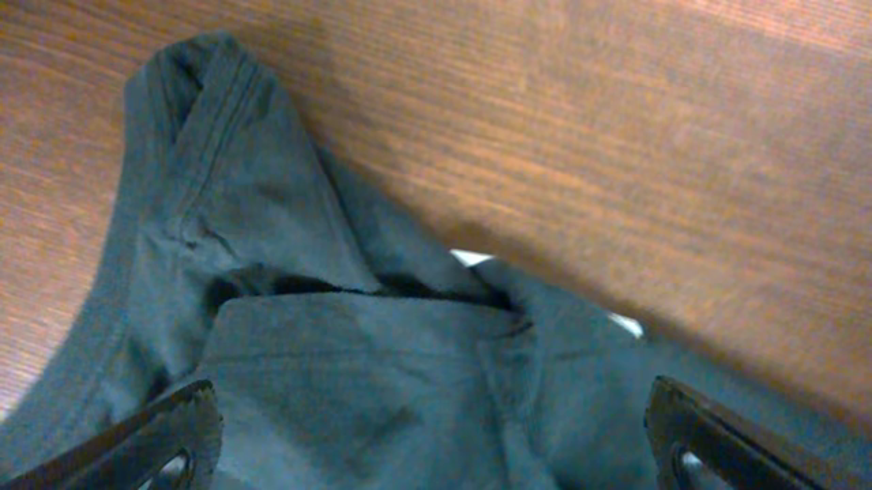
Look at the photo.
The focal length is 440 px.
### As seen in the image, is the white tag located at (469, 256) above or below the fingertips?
above

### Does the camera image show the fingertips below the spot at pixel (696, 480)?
no

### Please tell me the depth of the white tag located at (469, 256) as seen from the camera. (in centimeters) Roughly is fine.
18 centimeters

